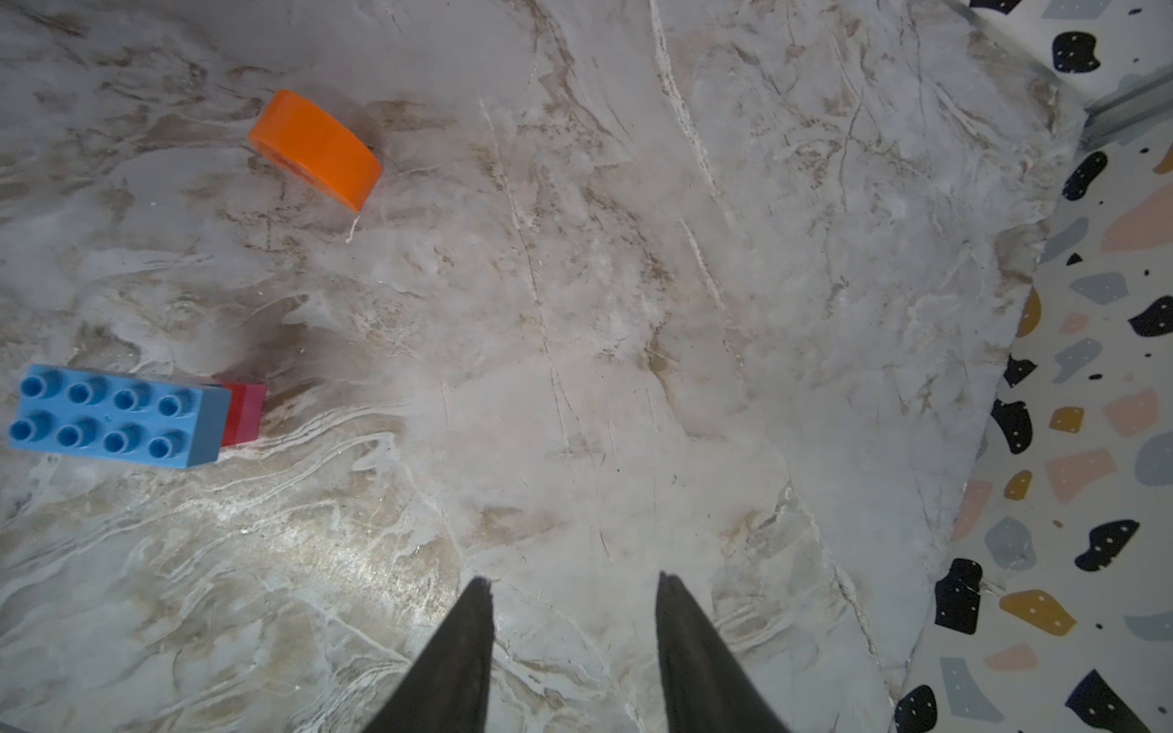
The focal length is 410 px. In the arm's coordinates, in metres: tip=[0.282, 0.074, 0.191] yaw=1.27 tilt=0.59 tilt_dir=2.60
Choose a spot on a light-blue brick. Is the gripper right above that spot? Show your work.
Light-blue brick: at (87, 413)
Spot straight below the gripper: (536, 475)
Gap right in the picture ~ -0.188 m
Gap up in the picture ~ 0.037 m
Picture right, in the arm's axes = (cos(yaw), sin(yaw)) = (cos(1.27), sin(1.27)) = (0.296, 0.955)
Picture up, in the arm's axes = (-sin(yaw), cos(yaw)) = (-0.955, 0.296)
Move = gap right * picture right + gap up * picture up = -0.188 * (0.296, 0.955) + 0.037 * (-0.955, 0.296) = (-0.091, -0.169) m
New position = tip + move = (0.282, 0.074) + (-0.091, -0.169) = (0.191, -0.095) m
Distance to move = sqrt((-0.091)**2 + (-0.169)**2) = 0.192 m
Lined up (within 0.02 m)? 0.192 >= 0.02, so no
